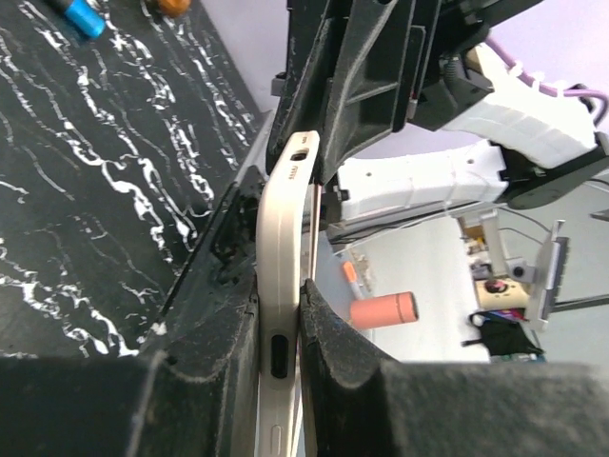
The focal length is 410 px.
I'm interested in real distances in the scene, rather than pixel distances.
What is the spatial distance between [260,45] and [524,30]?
16.39 inches

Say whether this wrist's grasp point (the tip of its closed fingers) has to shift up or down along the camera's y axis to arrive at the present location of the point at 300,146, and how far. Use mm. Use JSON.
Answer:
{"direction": "up", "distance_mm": 46}

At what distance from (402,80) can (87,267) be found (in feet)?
0.911

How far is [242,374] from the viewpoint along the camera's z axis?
2.90 inches

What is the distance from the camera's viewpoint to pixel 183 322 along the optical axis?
417 millimetres

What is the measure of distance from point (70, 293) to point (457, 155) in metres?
0.433

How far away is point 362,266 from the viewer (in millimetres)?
1048

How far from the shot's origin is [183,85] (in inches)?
20.64

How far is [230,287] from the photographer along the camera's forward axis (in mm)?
509

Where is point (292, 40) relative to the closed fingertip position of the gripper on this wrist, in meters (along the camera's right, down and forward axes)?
(0.005, -0.096, 0.019)

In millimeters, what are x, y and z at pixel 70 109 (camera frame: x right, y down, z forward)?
(-205, -104, 350)

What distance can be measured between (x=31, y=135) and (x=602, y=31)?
0.763 meters

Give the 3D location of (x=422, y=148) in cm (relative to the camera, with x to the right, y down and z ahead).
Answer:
(21.6, -14.9, 77.2)

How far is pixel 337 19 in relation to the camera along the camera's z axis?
0.170 m

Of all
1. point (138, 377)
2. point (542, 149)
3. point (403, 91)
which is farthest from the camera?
point (542, 149)

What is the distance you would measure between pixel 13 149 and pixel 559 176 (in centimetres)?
51.3

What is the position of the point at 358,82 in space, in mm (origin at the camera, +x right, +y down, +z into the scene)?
(24, -65, 184)

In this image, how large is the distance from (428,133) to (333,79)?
637 mm

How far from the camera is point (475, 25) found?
0.274 m

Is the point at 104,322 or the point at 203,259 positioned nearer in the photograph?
the point at 104,322

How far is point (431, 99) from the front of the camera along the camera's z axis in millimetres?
307

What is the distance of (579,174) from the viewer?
44.6 centimetres

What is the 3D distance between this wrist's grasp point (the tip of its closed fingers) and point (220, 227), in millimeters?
382

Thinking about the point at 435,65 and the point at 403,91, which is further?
the point at 435,65

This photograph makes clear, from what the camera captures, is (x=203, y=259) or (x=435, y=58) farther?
(x=203, y=259)

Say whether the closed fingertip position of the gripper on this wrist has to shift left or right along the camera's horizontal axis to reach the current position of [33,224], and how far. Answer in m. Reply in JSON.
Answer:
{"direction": "left", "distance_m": 0.191}

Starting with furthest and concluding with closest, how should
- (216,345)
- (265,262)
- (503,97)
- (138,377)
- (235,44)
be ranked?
(235,44) > (503,97) > (265,262) > (216,345) > (138,377)
